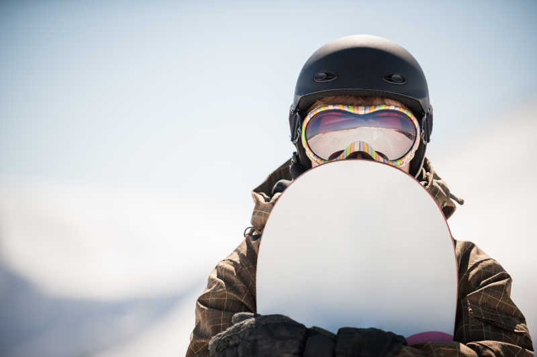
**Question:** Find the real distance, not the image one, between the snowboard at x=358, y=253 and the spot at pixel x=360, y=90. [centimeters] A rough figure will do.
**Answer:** It comes to 31cm.

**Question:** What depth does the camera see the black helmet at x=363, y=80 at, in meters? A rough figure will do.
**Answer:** I'd say 0.81m.

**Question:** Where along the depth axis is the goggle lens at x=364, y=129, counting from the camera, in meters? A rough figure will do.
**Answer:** The goggle lens at x=364, y=129 sits about 0.78m away.

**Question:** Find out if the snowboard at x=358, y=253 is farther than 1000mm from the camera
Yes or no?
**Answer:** no

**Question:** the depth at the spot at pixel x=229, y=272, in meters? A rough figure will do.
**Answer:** 0.71m, roughly.

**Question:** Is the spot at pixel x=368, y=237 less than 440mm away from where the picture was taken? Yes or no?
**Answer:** no

